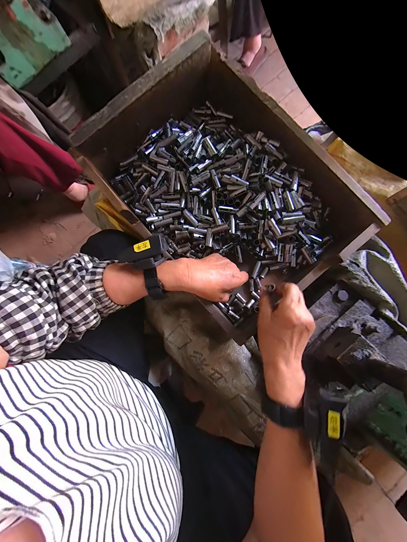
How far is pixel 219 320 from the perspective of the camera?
0.324 m

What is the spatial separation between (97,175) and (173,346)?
0.354 metres

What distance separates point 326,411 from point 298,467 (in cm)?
7.3

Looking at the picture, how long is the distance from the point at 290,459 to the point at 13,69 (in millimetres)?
1010

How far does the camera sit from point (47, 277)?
25.0 centimetres

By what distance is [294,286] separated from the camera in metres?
0.265

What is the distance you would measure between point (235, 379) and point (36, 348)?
1.052ft

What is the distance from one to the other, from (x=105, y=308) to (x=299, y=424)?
0.309m

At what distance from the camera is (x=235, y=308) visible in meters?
0.369

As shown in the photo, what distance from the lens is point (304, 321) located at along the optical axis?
0.235m

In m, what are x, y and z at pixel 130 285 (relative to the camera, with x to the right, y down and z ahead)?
(-0.111, 0.023, 0.272)

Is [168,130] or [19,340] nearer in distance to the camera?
[19,340]

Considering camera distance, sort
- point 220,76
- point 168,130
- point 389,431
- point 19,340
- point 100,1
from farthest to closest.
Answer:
point 100,1 → point 220,76 → point 168,130 → point 389,431 → point 19,340

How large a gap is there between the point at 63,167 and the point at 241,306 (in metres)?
0.817

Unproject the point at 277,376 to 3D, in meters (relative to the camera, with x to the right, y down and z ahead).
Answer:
(0.098, 0.142, 0.236)

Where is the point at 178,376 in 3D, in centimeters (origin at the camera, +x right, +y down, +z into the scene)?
(-9.0, 38.4, 64.0)

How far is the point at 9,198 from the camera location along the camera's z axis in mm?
863

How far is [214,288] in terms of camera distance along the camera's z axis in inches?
11.28

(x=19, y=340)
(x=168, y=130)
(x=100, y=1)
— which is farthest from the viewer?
(x=100, y=1)

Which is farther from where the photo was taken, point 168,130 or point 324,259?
point 168,130

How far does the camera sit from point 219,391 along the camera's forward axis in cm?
35.8

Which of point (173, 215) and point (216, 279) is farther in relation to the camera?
point (173, 215)

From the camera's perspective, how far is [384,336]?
12.03 inches
